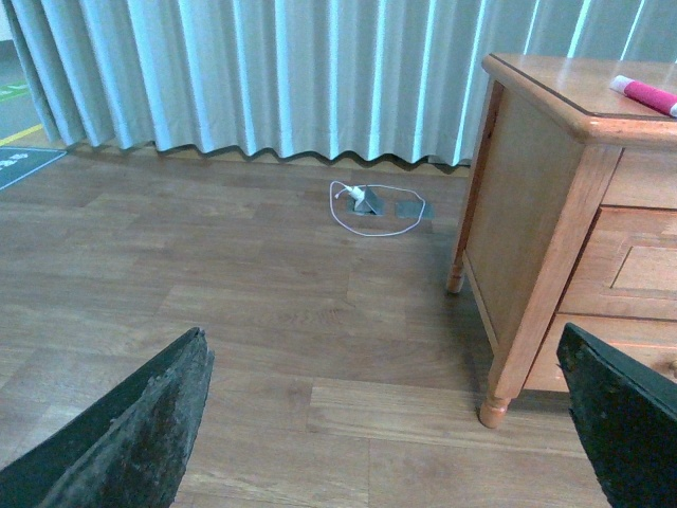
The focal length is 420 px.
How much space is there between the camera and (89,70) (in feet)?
5.050

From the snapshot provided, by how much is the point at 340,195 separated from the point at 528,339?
3.184ft

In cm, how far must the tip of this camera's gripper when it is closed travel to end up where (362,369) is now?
72.8

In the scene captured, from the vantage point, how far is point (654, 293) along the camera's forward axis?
51.4 cm

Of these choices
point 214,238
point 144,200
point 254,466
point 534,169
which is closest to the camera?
point 534,169

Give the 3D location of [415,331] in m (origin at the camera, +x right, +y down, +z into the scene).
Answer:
(0.163, 0.152, 0.898)

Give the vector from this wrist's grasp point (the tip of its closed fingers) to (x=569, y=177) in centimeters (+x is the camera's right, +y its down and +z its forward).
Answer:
(23.3, -10.8, 33.7)

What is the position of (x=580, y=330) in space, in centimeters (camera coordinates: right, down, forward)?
(5.5, 1.6, 9.5)

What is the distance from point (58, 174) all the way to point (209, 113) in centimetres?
58.0

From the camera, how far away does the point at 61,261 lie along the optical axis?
1058mm

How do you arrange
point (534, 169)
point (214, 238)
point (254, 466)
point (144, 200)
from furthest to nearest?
point (144, 200) > point (214, 238) > point (254, 466) > point (534, 169)

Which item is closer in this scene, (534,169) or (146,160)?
(534,169)

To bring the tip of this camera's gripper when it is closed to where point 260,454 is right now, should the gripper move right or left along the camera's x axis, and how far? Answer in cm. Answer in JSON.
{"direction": "left", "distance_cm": 12.9}

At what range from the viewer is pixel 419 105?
1.506 metres

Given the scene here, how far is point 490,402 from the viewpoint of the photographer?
668mm

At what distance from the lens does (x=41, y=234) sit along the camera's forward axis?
116.1cm

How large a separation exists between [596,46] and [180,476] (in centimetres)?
168.4

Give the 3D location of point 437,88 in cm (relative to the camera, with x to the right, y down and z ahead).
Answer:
(35.6, -61.8, 151.1)

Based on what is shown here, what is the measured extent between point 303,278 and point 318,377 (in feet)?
1.012

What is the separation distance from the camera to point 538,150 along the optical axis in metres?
0.521

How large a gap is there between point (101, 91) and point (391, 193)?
117.0 centimetres

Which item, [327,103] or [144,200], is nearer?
[144,200]

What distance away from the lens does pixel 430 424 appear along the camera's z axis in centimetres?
70.3

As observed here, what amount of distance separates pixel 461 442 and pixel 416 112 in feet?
3.900

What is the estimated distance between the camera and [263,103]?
61.38 inches

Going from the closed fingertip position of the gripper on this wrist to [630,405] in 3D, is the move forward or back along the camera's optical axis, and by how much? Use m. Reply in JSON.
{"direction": "back", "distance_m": 0.026}

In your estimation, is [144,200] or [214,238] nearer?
[214,238]
